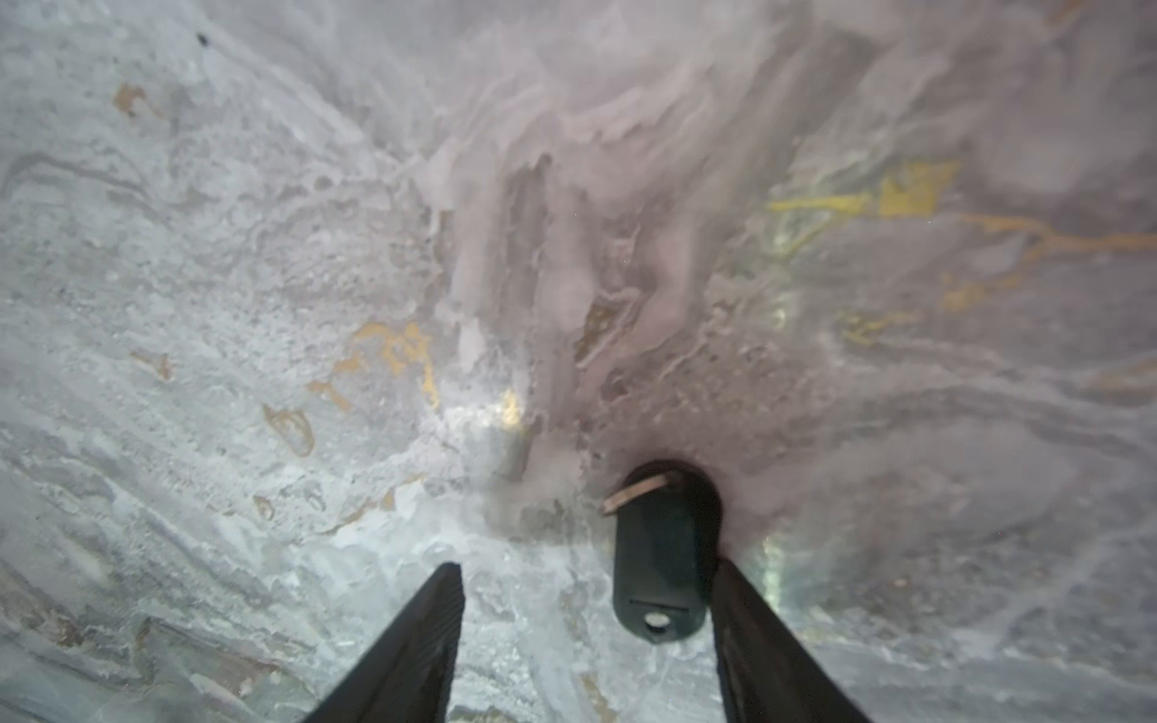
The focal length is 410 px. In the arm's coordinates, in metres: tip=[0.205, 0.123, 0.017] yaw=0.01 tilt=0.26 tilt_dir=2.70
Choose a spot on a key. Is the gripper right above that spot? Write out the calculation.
Key: at (663, 564)
Where the gripper would land: (584, 553)
Error right in the picture ≈ 0.019 m
Error up in the picture ≈ 0.006 m (measured in the arm's xy plane; from this camera angle, the point appears below the landing spot)
Picture right, in the arm's axes = (cos(yaw), sin(yaw)) = (cos(0.01), sin(0.01)) = (1.000, 0.010)
Picture up, in the arm's axes = (-sin(yaw), cos(yaw)) = (-0.010, 1.000)
Move = error right × picture right + error up × picture up = 0.019 × (1.000, 0.010) + 0.006 × (-0.010, 1.000) = (0.019, 0.006) m
Goal = tip + move = (0.205, 0.123) + (0.019, 0.006) = (0.224, 0.129) m
Distance to move = √(0.019² + 0.006²) = 0.01992 m
Lined up (within 0.02 m)? 0.01992 < 0.02, so yes
